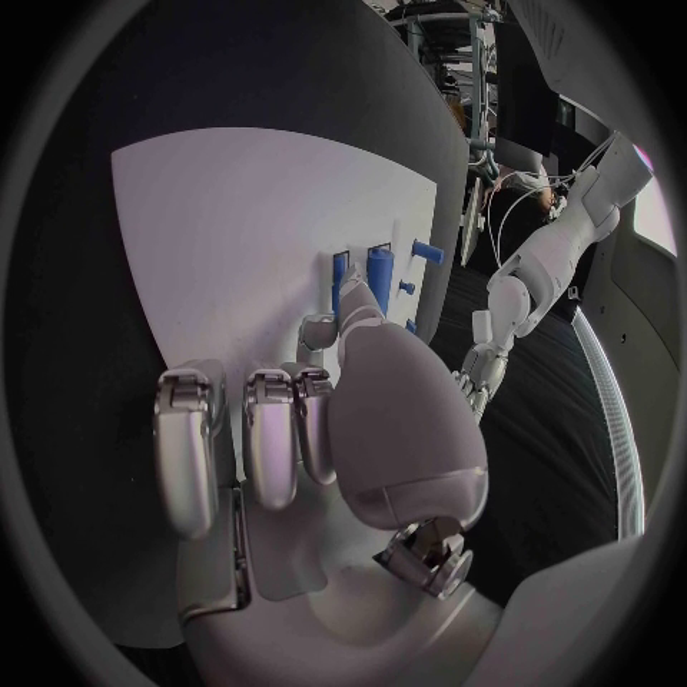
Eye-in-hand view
i need the depth for the block located at (377, 269)
=> 15.6 centimeters
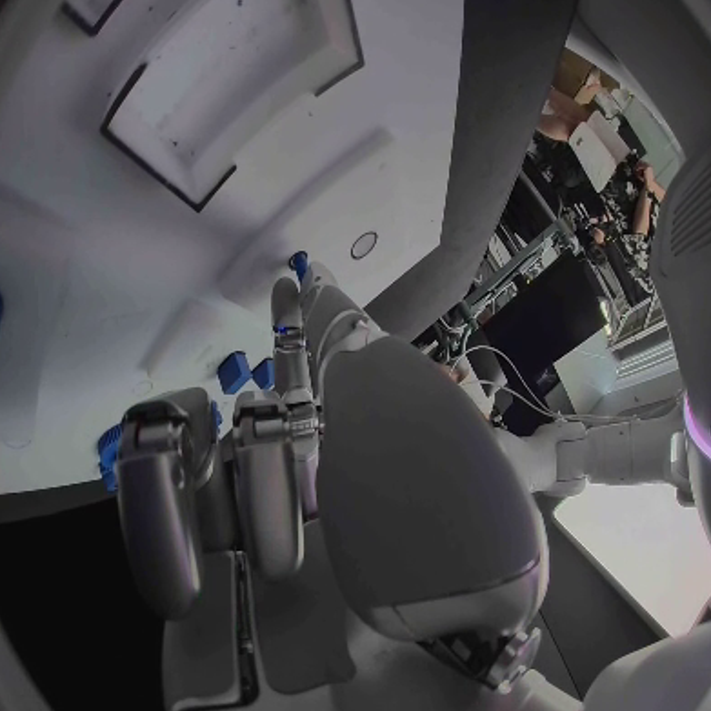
i need the depth for the point at (210, 368)
=> 16.1 centimeters
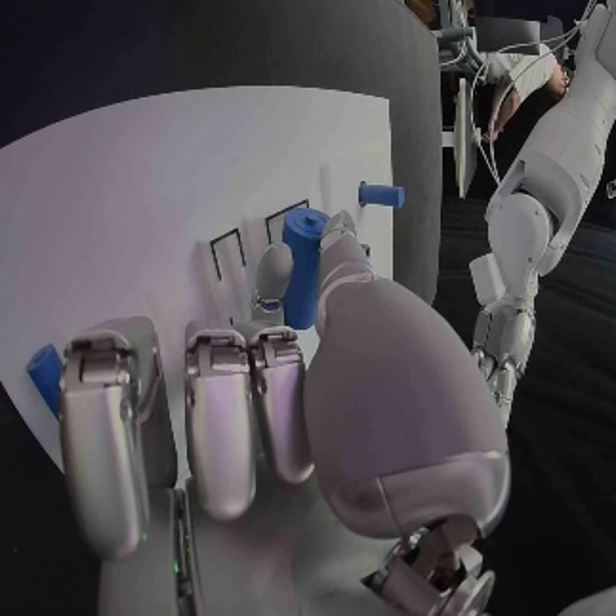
i need the depth for the short blue peg located at (380, 195)
=> 22.4 centimeters
